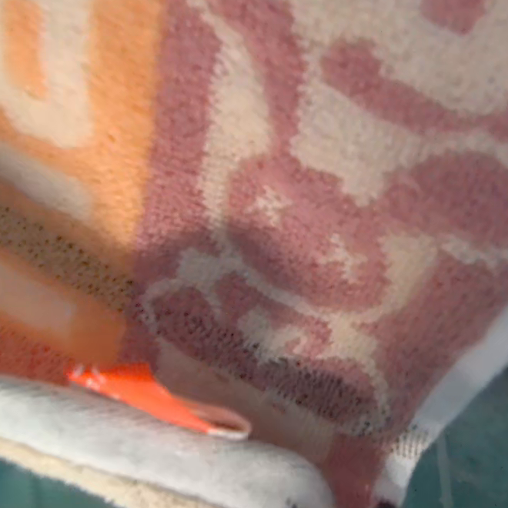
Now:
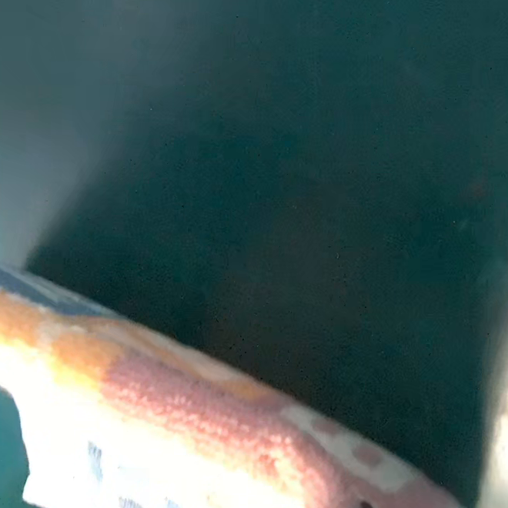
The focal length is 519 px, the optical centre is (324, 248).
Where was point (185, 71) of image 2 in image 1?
out of view
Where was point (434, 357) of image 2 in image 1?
out of view
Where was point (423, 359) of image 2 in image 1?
out of view
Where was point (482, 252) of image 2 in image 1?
out of view
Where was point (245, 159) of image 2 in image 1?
out of view
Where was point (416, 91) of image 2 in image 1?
out of view
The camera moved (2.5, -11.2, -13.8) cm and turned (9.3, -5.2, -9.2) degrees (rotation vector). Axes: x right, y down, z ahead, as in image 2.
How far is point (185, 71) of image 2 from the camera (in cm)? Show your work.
In image 1: out of view, so can't triangulate
Estimated depth ≈ 18.2 cm
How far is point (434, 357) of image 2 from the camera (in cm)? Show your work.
In image 1: out of view, so can't triangulate
Estimated depth ≈ 16.7 cm
